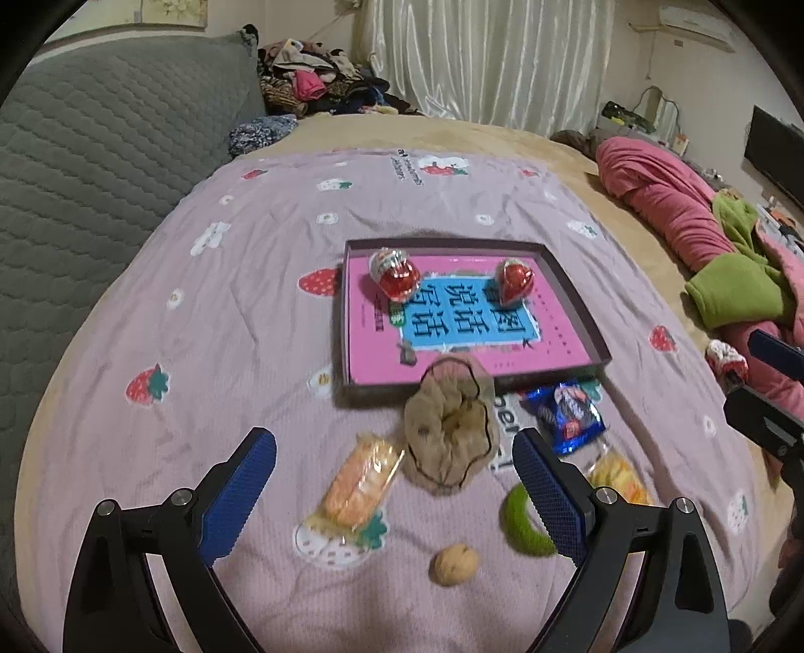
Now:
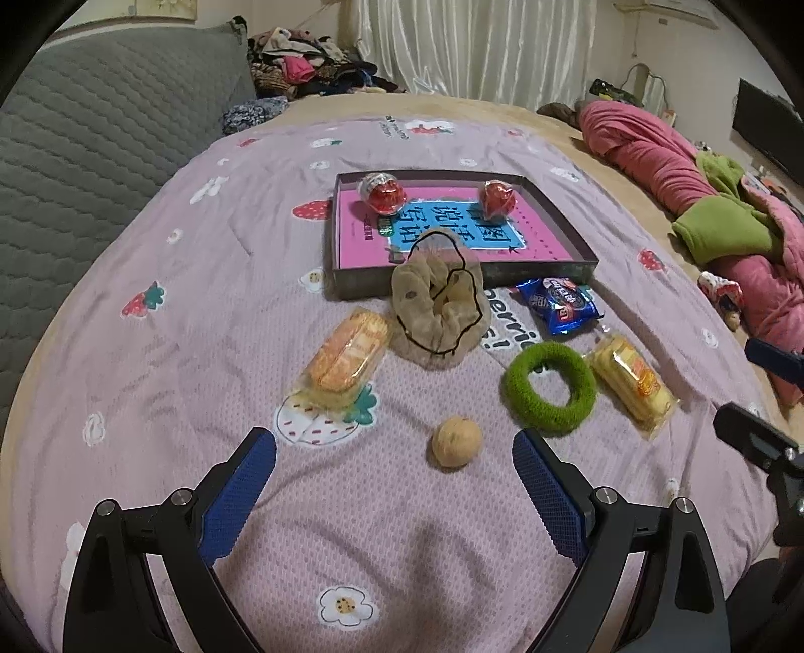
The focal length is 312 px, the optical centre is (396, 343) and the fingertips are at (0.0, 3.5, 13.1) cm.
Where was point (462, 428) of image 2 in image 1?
[462, 561]
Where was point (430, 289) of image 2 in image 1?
[442, 419]
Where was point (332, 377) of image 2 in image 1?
[348, 514]
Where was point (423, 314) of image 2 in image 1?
[434, 445]
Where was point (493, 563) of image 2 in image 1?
out of view
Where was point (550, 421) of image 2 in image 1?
[540, 549]
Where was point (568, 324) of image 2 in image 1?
[573, 441]
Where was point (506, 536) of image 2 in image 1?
[489, 639]
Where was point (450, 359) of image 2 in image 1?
[457, 489]
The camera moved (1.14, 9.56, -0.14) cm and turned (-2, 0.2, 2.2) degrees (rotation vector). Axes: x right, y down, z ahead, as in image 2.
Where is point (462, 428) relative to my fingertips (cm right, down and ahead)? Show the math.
Same point in image 1: (462, 561)
Lens distortion: too large to triangulate
Depth by eye ~ 19.3 cm
Right of the camera ~ 4.2 cm
Down from the camera ~ 5.5 cm
Offset = (right, down, depth) - fingertips = (4.2, 5.5, 19.3) - (0.0, 3.5, 13.1) = (4.2, 2.0, 6.2) cm
Would the fingertips close on that exact spot? no
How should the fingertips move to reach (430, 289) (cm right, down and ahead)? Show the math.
Same point in image 1: (442, 419)
Lens distortion: small
Without the rotation = (442, 419) rotated by (2, -0.2, -2.2) degrees = (443, 406)
Shift in y = 406 - 289 = 117 px
Pixels from centre = 406 - 343 = 63 px
Depth = (focal length * move down - pixels from centre * move ahead) / shift = (312 * 9.56 - 63 * (-0.14)) / 117 = (2982.72 - (-8.82)) / 117 = 2991.54 / 117 = 25.6 cm
Right of the camera = (x - centre x) * depth / focal length = (430 - 396) * 25.6 / 312 = 2.8 cm
Down from the camera = (y - centre y) * depth / focal length = (289 - 343) * 25.6 / 312 = -4.4 cm
Offset = (right, down, depth) - fingertips = (2.8, -4.4, 25.6) - (0.0, 3.5, 13.1) = (2.8, -7.9, 12.5) cm
Would the fingertips close on that exact spot? no
